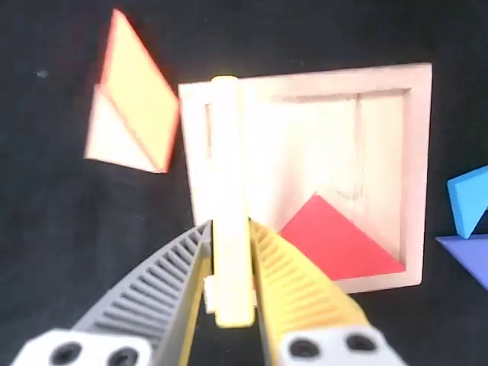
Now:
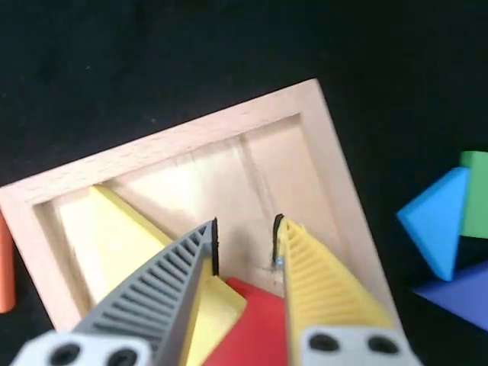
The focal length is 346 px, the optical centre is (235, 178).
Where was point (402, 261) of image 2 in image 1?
[438, 216]
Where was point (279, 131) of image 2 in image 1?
[387, 97]
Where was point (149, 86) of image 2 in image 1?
[304, 36]
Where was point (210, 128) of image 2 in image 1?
[339, 81]
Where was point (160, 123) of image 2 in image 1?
[303, 68]
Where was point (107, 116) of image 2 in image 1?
[268, 51]
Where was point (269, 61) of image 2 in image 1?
[398, 41]
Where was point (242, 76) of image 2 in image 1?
[374, 47]
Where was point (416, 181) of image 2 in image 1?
[470, 162]
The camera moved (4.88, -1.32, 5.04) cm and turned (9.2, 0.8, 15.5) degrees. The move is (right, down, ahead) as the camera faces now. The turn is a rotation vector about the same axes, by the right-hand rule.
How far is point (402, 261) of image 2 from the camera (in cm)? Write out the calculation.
In image 1: (438, 216)
Lens distortion: small
With the camera's turn undone = (438, 216) rotated by (-9.2, -0.8, -15.5) degrees = (445, 216)
Disparity in y = 216 − 261 = -45 px
Pixels from centre = 216 − 178 = 38 px
Depth = (focal length × move down − pixels from centre × move ahead) / disparity = (346 × (-1.32) − 38 × 5.04) / (-45) = (-456.72 − 191.52) / (-45) = -648.24 / (-45) = 14.4 cm
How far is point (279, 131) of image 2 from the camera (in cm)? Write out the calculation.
In image 1: (387, 97)
Lens distortion: small
With the camera's turn undone = (387, 97) rotated by (-9.2, -0.8, -15.5) degrees = (358, 118)
Disparity in x = 358 − 279 = 79 px
Pixels from centre = 358 − 235 = 123 px
Depth = (focal length × move right − pixels from centre × move ahead) / disparity = (346 × 4.88 − 123 × 5.04) / 79 = (1688.48 − 619.92) / 79 = 1068.56 / 79 = 13.5 cm
